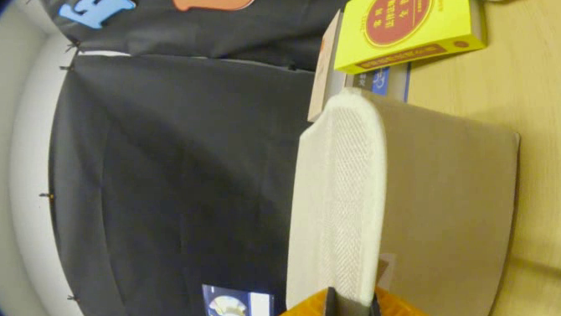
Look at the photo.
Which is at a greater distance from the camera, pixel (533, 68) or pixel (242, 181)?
pixel (242, 181)
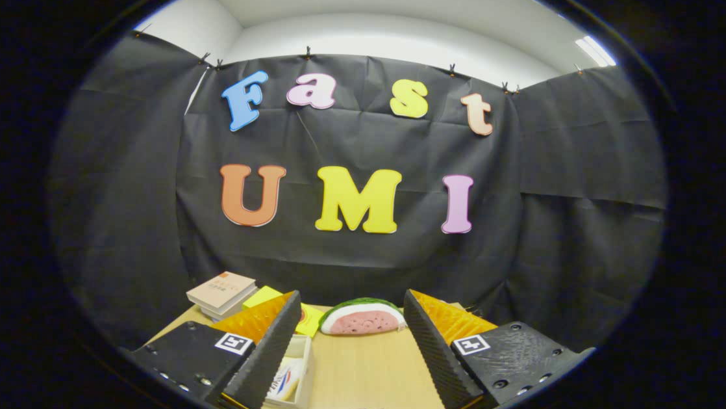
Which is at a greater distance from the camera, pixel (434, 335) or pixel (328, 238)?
pixel (328, 238)
